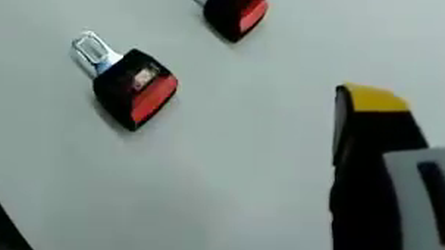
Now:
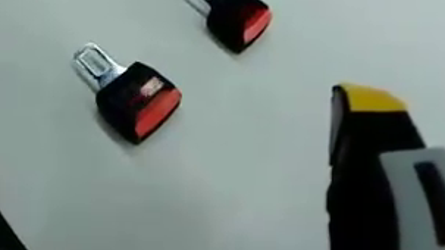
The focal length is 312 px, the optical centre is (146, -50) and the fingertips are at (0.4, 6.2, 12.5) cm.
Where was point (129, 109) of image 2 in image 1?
[126, 96]
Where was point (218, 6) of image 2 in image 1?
out of view
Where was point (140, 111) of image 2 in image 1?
[136, 97]
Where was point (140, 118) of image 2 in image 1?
[136, 104]
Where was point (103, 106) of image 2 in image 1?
[100, 93]
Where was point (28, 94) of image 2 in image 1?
[27, 83]
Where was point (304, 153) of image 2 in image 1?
[301, 143]
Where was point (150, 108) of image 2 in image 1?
[146, 94]
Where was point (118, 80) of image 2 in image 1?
[115, 67]
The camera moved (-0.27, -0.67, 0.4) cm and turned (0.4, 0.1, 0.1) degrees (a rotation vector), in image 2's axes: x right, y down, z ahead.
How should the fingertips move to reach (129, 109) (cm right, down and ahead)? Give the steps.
Same point in image 1: (126, 96)
Lens distortion: too large to triangulate
Estimated depth ≈ 18.9 cm
Right of the camera ≈ -1.1 cm
Down from the camera ≈ 10.6 cm
Offset = (right, down, depth) - fingertips = (-1.1, 10.6, 18.9) - (0.4, 6.2, 12.5) = (-1.5, 4.4, 6.4) cm
Between the fingers? no
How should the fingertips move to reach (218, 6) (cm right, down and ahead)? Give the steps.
Same point in image 1: out of view, so can't triangulate
Estimated depth ≈ 27.9 cm
Right of the camera ≈ 6.6 cm
Down from the camera ≈ 5.1 cm
Offset = (right, down, depth) - fingertips = (6.6, 5.1, 27.9) - (0.4, 6.2, 12.5) = (6.2, -1.1, 15.4) cm
Between the fingers? no
